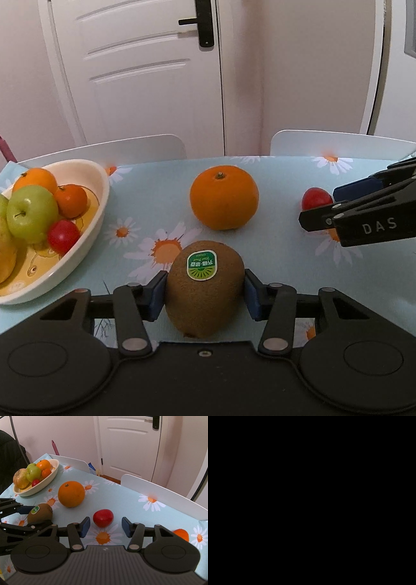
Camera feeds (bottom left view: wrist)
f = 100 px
Set the gripper width for the red tomato-like fruit at <103, 518>: how wide is it?
1.4 in
Work out how far the red tomato-like fruit at <103, 518> is from the camera's viewpoint.
6.0 in
Please report the distance between the lens and the big orange at <71, 494>.
6.9 in
